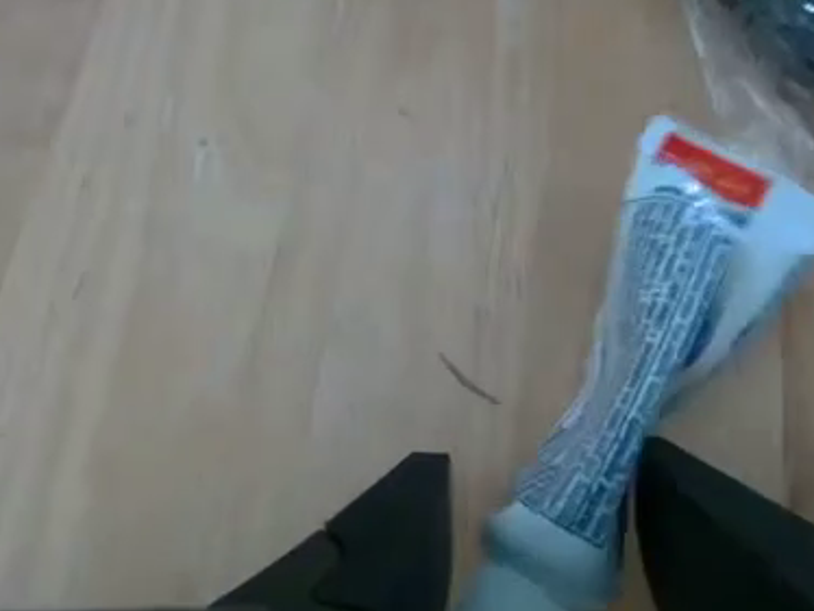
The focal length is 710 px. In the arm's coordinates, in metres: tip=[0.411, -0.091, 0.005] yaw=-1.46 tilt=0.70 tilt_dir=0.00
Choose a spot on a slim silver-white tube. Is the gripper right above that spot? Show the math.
Slim silver-white tube: at (656, 377)
Spot straight below the gripper: (539, 464)
Error right in the picture ≈ 0.015 m
Error up in the picture ≈ 0.011 m
Picture right, in the arm's axes = (cos(yaw), sin(yaw)) = (cos(-1.46), sin(-1.46)) = (0.111, -0.994)
Picture up, in the arm's axes = (-sin(yaw), cos(yaw)) = (0.994, 0.111)
Move = error right * picture right + error up * picture up = 0.015 * (0.111, -0.994) + 0.011 * (0.994, 0.111) = (0.013, -0.014) m
New position = tip + move = (0.411, -0.091) + (0.013, -0.014) = (0.424, -0.105) m
Length of the move = sqrt(0.013^2 + (-0.014)^2) = 0.019 m
Lined up (within 0.02 m)? 0.019 < 0.02, so yes
